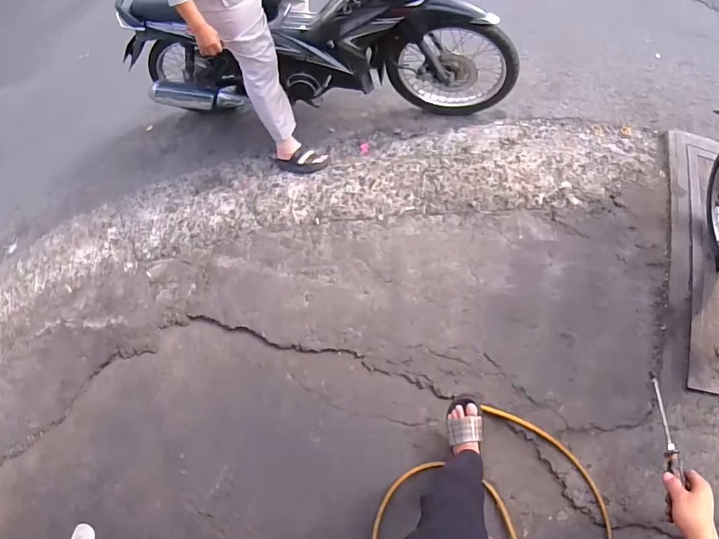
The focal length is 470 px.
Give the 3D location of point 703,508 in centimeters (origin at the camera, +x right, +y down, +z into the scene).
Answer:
(44.8, 32.4, 43.3)

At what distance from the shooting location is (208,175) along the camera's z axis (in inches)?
79.78

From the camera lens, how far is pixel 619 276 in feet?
4.962

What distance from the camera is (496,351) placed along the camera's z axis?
1.457 metres

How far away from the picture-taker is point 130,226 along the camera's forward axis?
192.2 centimetres

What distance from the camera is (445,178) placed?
176.9 cm

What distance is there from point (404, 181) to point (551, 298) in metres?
0.714

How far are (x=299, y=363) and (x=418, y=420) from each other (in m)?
0.449

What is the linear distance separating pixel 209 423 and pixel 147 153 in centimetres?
137.3

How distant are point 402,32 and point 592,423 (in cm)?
153.4

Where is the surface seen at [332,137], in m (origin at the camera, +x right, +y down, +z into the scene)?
(-0.138, -0.594, 2.047)

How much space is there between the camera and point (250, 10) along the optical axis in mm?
1493

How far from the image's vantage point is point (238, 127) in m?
2.217

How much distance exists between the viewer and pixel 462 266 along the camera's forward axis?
1.605m

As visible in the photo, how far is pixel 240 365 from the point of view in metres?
1.599

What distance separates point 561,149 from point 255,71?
1294mm

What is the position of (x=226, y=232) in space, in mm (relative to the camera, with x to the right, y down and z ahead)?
(-533, -147, 1797)
